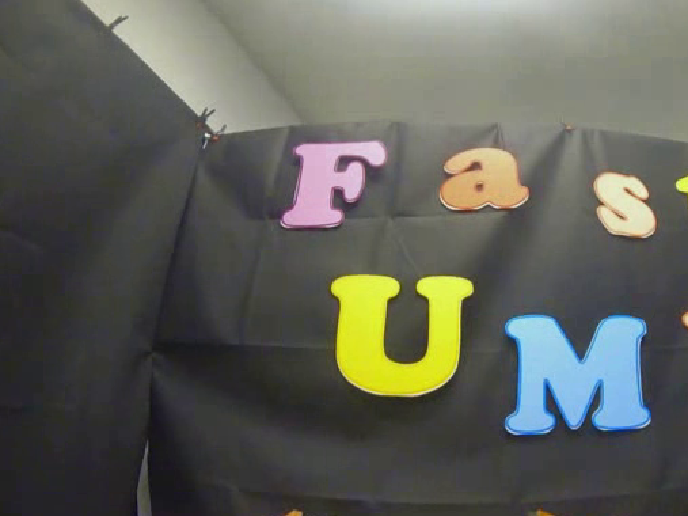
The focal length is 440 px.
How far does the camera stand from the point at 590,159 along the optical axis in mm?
1122

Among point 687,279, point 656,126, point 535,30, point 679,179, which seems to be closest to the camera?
point 687,279

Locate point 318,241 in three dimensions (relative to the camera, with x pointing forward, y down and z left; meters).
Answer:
(1.088, -0.049, 0.064)

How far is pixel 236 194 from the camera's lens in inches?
47.54

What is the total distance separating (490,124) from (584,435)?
1008 millimetres

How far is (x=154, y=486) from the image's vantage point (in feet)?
2.798

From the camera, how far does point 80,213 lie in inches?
34.00

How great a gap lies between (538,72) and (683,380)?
5.953 feet

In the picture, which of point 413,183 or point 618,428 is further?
point 413,183

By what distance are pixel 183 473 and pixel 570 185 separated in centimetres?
126.6

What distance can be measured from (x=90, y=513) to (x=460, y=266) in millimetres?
1040

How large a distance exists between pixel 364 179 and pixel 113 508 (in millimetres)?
1089

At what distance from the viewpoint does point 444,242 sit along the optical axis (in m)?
1.040

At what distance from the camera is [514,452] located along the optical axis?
2.492 ft

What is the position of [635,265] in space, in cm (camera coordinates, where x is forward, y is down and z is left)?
(92.8, -1.1, -70.6)

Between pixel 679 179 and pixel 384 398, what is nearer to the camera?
pixel 384 398

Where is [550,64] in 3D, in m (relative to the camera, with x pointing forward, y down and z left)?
(1.839, -1.154, -0.922)

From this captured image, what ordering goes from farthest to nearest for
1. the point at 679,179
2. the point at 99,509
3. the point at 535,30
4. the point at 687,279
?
the point at 535,30 > the point at 679,179 > the point at 687,279 > the point at 99,509

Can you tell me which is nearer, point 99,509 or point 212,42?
point 99,509

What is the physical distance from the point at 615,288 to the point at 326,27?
1901 millimetres

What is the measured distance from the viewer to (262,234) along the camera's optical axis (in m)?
1.126

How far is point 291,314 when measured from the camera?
39.08 inches

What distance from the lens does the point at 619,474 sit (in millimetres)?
687
